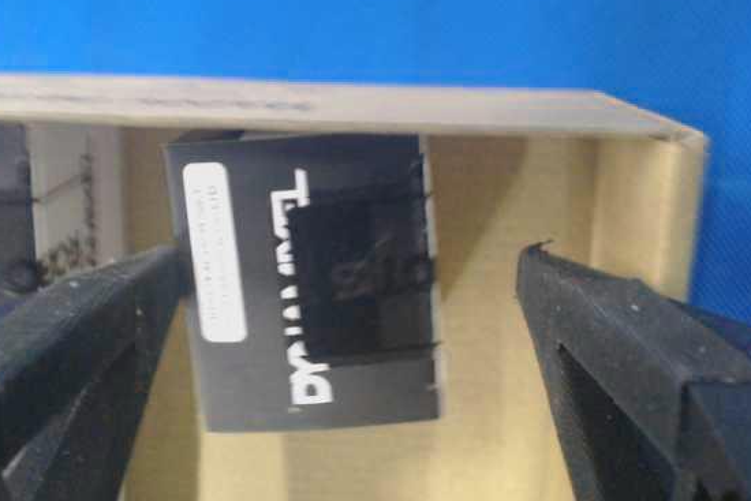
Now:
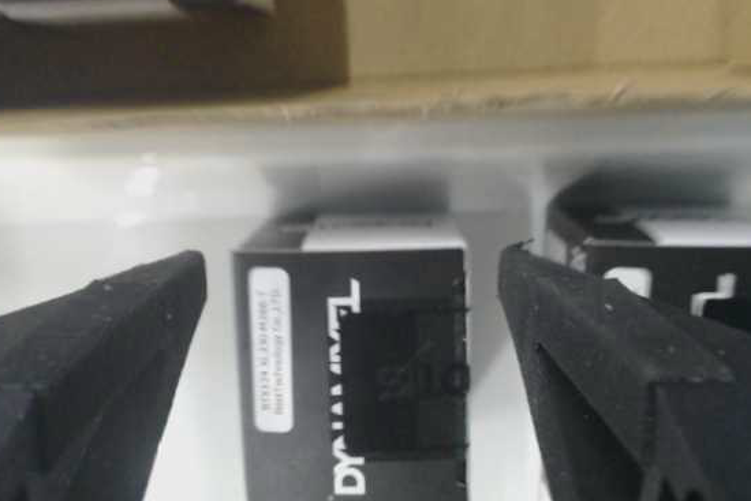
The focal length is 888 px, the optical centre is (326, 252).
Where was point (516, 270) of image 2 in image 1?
on the gripper
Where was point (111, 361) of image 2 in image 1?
on the gripper
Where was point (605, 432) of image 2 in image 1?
on the gripper
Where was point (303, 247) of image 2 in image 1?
moved
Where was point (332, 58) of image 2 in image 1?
out of view
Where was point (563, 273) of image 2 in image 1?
on the gripper
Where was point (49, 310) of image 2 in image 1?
on the gripper
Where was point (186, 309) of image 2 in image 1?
on the gripper
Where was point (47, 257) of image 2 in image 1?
out of view
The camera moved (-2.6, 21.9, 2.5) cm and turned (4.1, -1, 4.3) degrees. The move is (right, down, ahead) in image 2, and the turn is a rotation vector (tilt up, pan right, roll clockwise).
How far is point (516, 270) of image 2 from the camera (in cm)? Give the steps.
Same point in image 1: it moves with the camera, so can't triangulate
Depth by eye ≈ 14.0 cm
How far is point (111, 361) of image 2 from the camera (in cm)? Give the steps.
Same point in image 1: it moves with the camera, so can't triangulate
Depth by eye ≈ 11.0 cm
